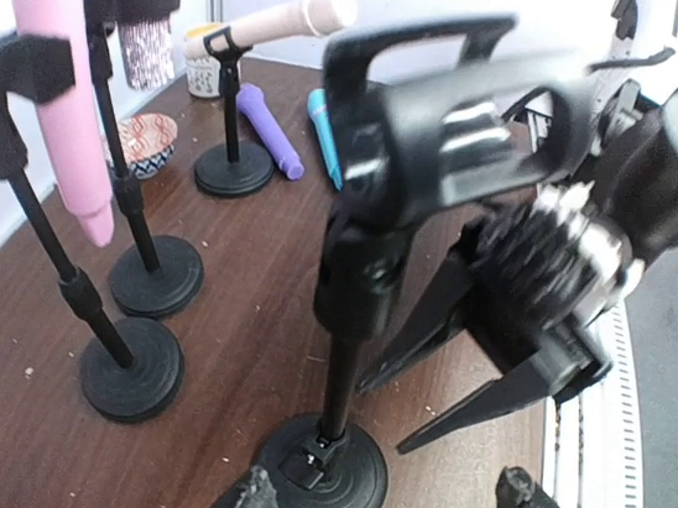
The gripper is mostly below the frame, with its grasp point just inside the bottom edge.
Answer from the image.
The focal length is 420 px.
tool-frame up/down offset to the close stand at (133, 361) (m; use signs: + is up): -0.124
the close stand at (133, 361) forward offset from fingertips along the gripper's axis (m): 0.206
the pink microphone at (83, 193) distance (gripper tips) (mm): 217
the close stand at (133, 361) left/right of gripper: left
